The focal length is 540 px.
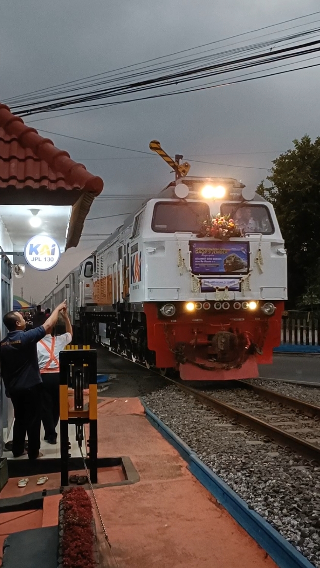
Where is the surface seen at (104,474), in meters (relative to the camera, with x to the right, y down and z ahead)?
(-0.59, 2.02, 5.67)

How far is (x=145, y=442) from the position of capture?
21.9 ft

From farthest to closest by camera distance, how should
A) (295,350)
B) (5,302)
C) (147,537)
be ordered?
(295,350)
(5,302)
(147,537)

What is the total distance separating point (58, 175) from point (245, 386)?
7634 mm

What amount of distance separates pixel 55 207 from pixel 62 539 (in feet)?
10.6

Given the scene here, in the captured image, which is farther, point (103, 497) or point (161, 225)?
point (161, 225)

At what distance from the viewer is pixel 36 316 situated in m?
7.60

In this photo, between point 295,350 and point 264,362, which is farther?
point 295,350

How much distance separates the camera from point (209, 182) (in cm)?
1098

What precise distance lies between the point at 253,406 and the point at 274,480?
4.14 meters

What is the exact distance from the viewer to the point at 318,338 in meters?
21.3

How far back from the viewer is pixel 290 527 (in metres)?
3.95

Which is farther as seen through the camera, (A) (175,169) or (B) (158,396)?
(A) (175,169)

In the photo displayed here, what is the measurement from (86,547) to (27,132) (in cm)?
345

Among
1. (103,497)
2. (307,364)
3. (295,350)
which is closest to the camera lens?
(103,497)

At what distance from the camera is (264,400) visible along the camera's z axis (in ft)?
31.5

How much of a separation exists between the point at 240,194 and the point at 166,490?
739cm

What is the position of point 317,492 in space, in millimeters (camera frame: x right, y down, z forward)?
(1417, 1881, 4818)

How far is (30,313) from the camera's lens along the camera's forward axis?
1570 centimetres

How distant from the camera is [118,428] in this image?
295 inches

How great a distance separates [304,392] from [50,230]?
6266 millimetres

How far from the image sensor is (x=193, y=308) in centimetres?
1012

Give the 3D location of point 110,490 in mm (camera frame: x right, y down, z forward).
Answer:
(-447, 1877, 4863)
